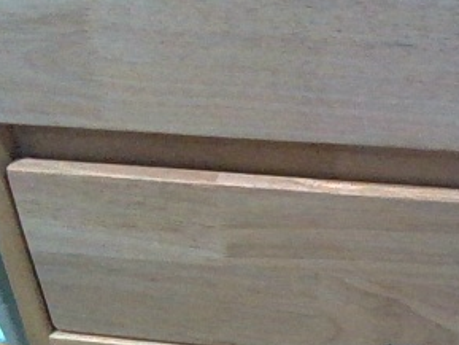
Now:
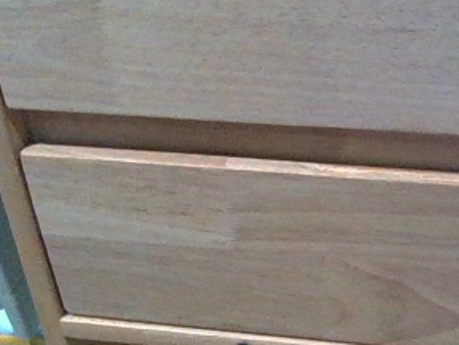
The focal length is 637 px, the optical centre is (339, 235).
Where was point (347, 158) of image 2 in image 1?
[341, 173]
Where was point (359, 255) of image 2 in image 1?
[354, 272]
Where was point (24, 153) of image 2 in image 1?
[11, 168]
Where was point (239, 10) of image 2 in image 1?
[229, 23]
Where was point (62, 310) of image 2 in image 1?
[51, 327]
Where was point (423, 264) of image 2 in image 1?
[419, 281]
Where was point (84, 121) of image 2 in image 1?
[72, 136]
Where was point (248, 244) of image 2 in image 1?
[240, 260]
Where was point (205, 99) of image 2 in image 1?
[196, 114]
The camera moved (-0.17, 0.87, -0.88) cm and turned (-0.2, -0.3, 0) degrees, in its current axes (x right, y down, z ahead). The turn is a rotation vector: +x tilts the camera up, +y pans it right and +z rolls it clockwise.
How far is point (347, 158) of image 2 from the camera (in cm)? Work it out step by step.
In image 1: (341, 173)
Lens distortion: small
Without the rotation = (341, 173) rotated by (0.2, 0.3, 0) degrees = (344, 171)
Disparity in y = 171 − 158 = 13 px
Pixels from centre = 171 − 235 = -64 px
Depth = (focal length × move down − pixels from centre × move ahead) ÷ disparity = (637 × 0.87 − (-64) × (-0.88)) ÷ 13 = (554.19 − 56.32) ÷ 13 = 497.87 ÷ 13 = 38.3 cm
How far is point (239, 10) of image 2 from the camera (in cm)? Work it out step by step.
In image 1: (229, 23)
Lens distortion: small
Without the rotation = (229, 23) rotated by (0.2, 0.3, 0) degrees = (232, 21)
Disparity in y = 21 − 10 = 11 px
Pixels from centre = 21 − 235 = -214 px
Depth = (focal length × move down − pixels from centre × move ahead) ÷ disparity = (637 × 0.87 − (-214) × (-0.88)) ÷ 11 = (554.19 − 188.32) ÷ 11 = 365.87 ÷ 11 = 33.3 cm
